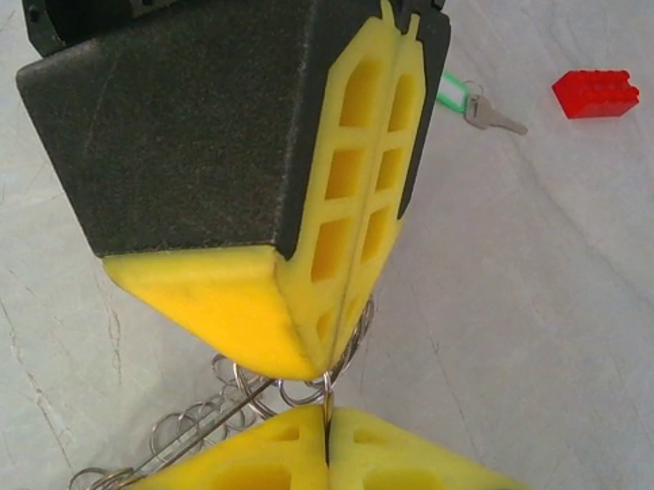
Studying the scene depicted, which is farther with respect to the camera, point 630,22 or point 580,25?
point 630,22

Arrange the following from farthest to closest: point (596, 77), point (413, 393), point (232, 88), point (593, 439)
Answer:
point (596, 77), point (593, 439), point (413, 393), point (232, 88)

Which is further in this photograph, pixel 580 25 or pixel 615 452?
pixel 580 25

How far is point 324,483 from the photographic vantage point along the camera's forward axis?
6.7cm

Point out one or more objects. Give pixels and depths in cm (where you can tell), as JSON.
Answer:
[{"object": "red brick", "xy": [596, 94], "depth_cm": 40.2}, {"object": "keyring", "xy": [169, 436]}, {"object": "light green key", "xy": [461, 100], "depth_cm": 36.9}]

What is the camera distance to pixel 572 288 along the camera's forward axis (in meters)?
0.342

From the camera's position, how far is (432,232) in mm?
319

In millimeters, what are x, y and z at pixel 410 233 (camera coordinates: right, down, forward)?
(49, -7, 313)

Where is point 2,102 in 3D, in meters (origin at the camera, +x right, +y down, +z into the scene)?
(-0.158, -0.069, 0.253)

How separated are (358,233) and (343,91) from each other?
2.7 cm

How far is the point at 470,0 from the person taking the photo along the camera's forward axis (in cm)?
42.5

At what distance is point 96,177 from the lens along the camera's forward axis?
80mm

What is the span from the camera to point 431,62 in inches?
4.06

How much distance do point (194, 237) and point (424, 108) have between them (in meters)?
0.056

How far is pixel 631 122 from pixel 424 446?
17.90 inches

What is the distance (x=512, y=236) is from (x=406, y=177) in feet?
0.835

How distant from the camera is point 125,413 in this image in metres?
0.221

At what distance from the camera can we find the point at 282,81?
63mm
